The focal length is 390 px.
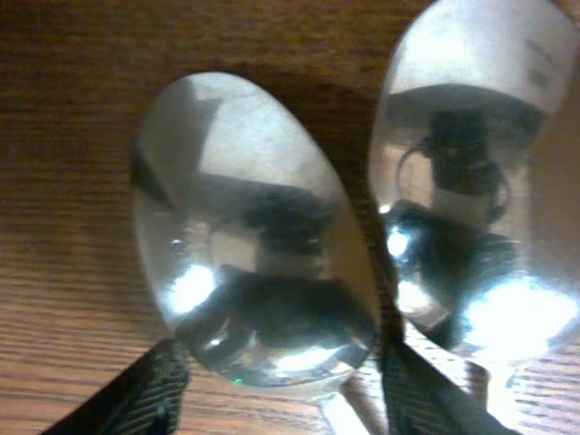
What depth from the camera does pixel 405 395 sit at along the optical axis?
0.259 ft

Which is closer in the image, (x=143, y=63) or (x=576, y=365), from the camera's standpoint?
(x=143, y=63)

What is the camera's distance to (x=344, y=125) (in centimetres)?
7.1

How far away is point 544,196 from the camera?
0.064 metres

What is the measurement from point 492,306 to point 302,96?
1.96 inches

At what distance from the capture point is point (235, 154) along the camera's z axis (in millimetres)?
67

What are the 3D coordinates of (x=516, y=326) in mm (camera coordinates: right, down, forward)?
(40, 20, 71)

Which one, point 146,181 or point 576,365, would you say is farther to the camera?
point 576,365

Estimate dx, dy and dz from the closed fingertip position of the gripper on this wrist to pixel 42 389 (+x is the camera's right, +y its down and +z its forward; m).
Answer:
(-0.069, 0.016, 0.016)

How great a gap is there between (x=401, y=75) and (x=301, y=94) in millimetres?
17

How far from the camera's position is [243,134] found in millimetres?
66

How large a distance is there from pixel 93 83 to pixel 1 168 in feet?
0.095

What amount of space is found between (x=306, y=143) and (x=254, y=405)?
0.078 metres

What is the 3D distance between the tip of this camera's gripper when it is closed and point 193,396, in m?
0.032

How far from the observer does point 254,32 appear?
65 mm

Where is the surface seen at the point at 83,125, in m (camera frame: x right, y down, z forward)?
(-0.039, -0.018, 0.073)

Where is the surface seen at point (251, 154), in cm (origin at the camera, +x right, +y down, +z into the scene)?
(-0.7, -1.1, 6.7)

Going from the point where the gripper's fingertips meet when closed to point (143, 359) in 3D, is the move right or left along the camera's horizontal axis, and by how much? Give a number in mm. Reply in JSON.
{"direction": "left", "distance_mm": 27}

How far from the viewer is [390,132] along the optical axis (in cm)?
6.5

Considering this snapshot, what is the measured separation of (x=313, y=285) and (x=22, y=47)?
0.067m

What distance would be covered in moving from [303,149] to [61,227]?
0.057 meters

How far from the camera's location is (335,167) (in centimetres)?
7.5

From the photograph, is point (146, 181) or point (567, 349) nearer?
point (146, 181)

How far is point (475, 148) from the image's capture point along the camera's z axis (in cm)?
6.2
